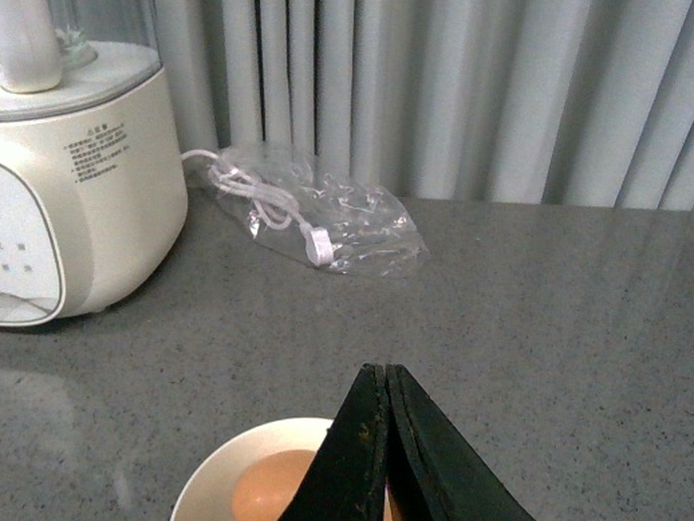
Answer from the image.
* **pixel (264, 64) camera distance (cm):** 53.3
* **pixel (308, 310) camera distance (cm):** 44.0
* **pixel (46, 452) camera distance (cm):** 31.0
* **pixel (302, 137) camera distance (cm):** 58.3
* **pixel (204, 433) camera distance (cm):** 32.7
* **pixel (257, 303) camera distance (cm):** 44.4
